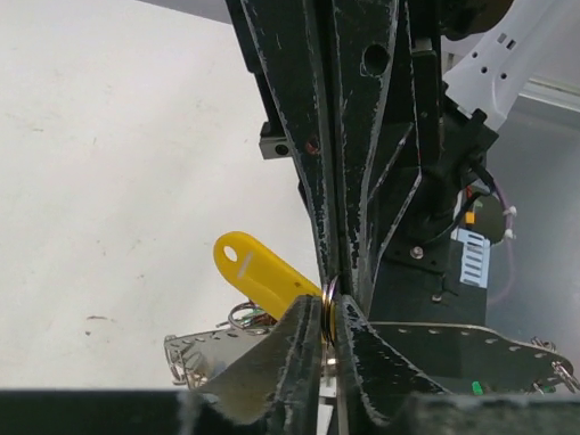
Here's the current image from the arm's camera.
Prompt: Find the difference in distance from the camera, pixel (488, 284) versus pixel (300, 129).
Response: 35.8 cm

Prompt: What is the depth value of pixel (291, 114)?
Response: 16.1 cm

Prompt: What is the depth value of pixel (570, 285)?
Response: 52.3 cm

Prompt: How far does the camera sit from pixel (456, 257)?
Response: 53.1 cm

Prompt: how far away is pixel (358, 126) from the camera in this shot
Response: 15.4 cm

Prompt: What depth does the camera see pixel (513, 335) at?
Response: 48.1 cm

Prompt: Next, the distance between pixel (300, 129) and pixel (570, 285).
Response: 48.8 cm

